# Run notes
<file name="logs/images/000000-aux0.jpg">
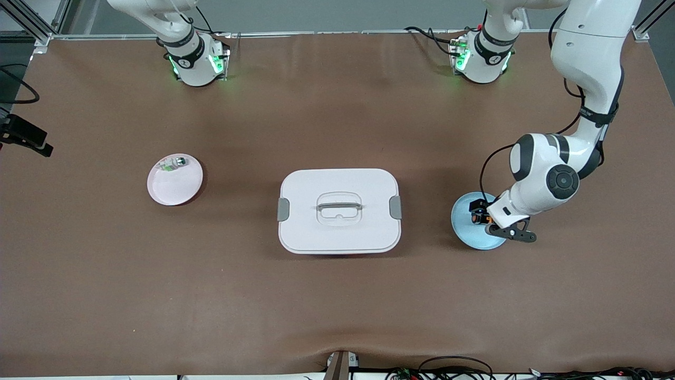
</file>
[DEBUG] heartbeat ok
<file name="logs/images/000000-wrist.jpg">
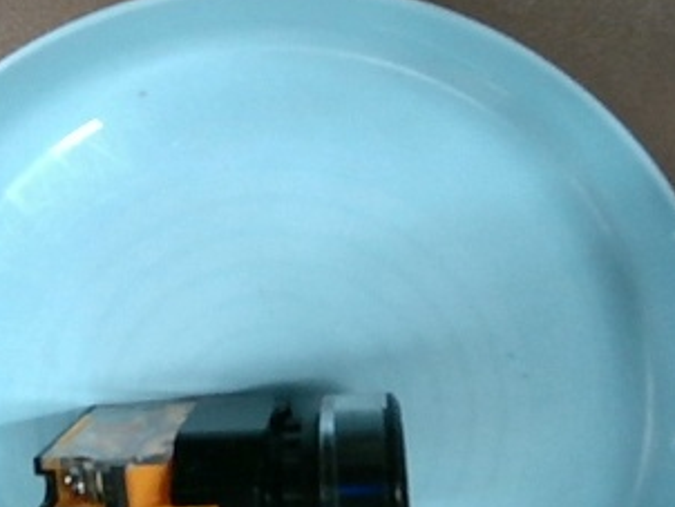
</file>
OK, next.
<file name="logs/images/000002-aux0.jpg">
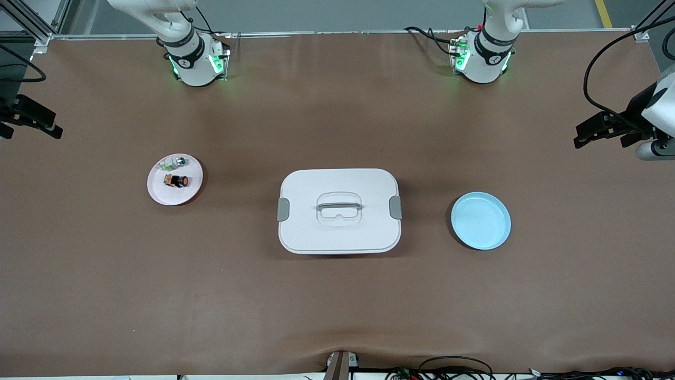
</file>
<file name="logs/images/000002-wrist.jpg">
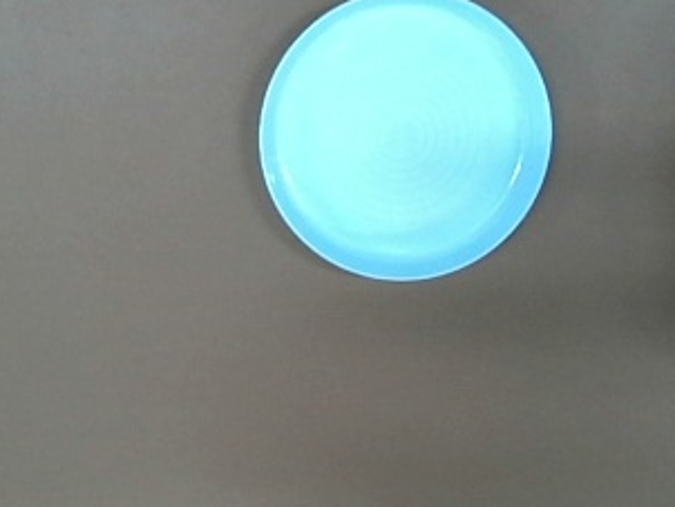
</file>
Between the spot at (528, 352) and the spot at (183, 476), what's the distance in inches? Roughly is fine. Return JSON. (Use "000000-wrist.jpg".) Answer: {"value_in": 3}
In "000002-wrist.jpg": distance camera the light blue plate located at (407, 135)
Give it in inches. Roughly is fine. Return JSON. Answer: {"value_in": 22}
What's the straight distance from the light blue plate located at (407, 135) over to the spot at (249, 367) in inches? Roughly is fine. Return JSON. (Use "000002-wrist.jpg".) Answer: {"value_in": 8}
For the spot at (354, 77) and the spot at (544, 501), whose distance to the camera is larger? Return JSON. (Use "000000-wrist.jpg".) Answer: {"value": "spot at (544, 501)"}
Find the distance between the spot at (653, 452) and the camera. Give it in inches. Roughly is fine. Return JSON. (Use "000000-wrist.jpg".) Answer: {"value_in": 7}
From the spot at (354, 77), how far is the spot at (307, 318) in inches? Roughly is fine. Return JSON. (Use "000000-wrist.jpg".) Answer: {"value_in": 2}
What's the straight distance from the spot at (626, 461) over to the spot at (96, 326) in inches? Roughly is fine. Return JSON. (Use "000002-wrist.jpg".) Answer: {"value_in": 15}
